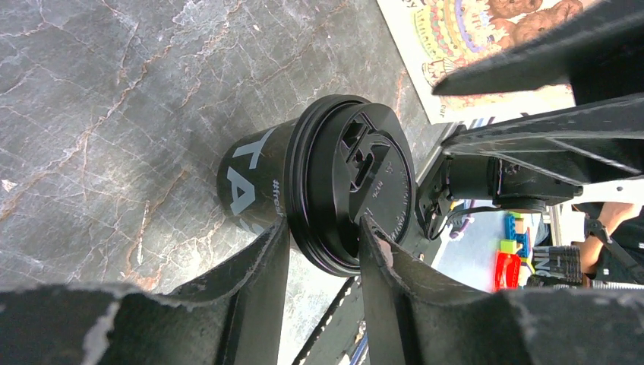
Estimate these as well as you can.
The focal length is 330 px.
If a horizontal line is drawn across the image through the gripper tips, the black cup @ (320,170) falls above it.
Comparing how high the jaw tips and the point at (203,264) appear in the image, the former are higher.
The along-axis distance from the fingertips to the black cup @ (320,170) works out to 0.009 m.
